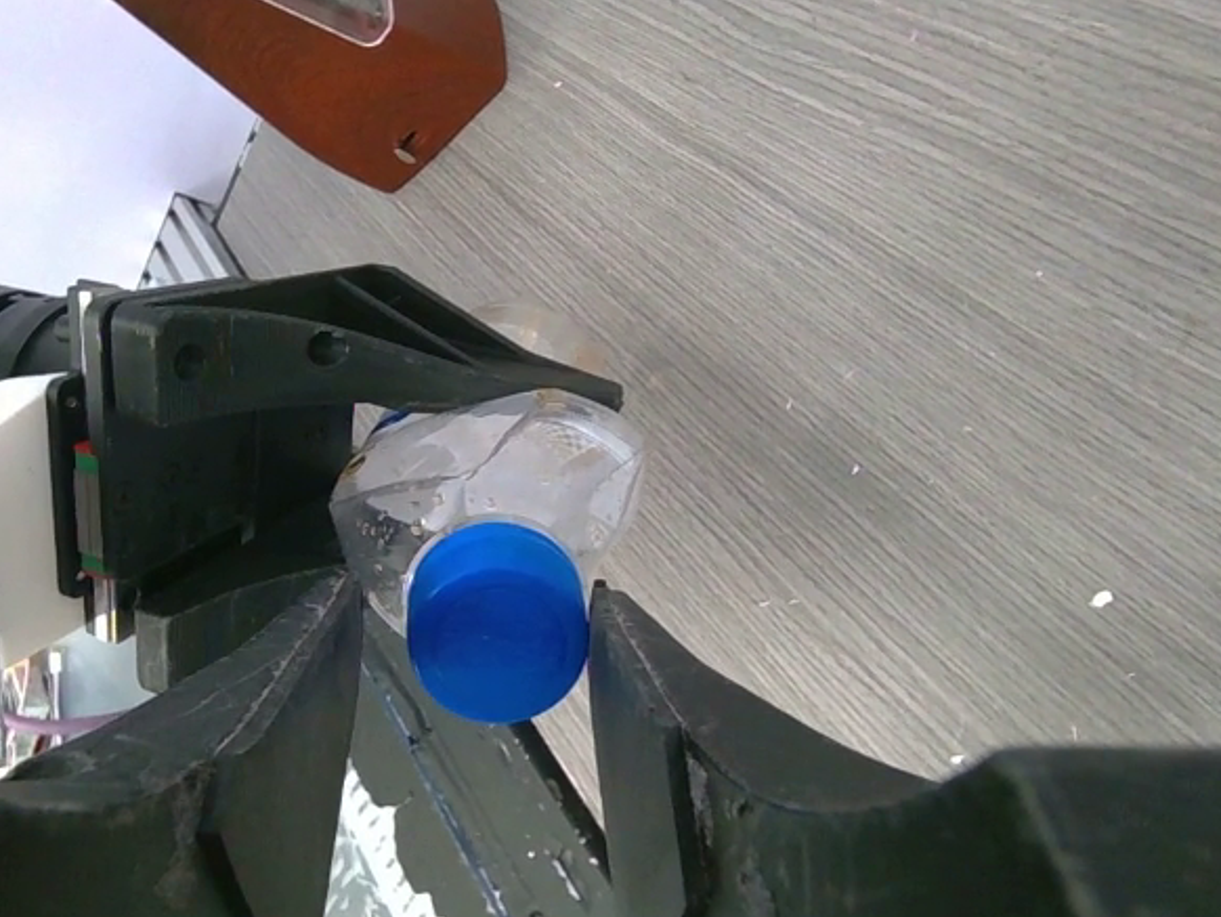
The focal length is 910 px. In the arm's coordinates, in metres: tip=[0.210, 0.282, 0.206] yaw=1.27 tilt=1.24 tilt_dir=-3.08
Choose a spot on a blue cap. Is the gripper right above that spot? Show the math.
Blue cap: at (498, 609)
Going straight down, the gripper lands at: (469, 600)
Offset right in the picture ~ 0.008 m
Offset up in the picture ~ -0.002 m
Picture right, in the arm's axes = (cos(yaw), sin(yaw)) = (cos(1.27), sin(1.27)) = (0.296, 0.955)
Picture up, in the arm's axes = (-sin(yaw), cos(yaw)) = (-0.955, 0.296)
Move = offset right * picture right + offset up * picture up = 0.008 * (0.296, 0.955) + (-0.002) * (-0.955, 0.296) = (0.004, 0.007) m
Goal = tip + move = (0.210, 0.282) + (0.004, 0.007) = (0.214, 0.289) m
Length of the move = sqrt(0.004**2 + 0.007**2) = 0.008 m
Lined up (within 0.02 m)? 0.008 < 0.02, so yes
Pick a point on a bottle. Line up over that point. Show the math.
Bottle: at (485, 494)
Going straight down, the gripper lands at: (469, 600)
Offset right in the picture ~ -0.039 m
Offset up in the picture ~ 0.030 m
Picture right, in the arm's axes = (cos(yaw), sin(yaw)) = (cos(1.27), sin(1.27)) = (0.296, 0.955)
Picture up, in the arm's axes = (-sin(yaw), cos(yaw)) = (-0.955, 0.296)
Move = offset right * picture right + offset up * picture up = -0.039 * (0.296, 0.955) + 0.030 * (-0.955, 0.296) = (-0.040, -0.028) m
Goal = tip + move = (0.210, 0.282) + (-0.040, -0.028) = (0.170, 0.254) m
Length of the move = sqrt((-0.040)**2 + (-0.028)**2) = 0.049 m
Lined up to begin with (within 0.02 m)? 0.049 >= 0.02, so no
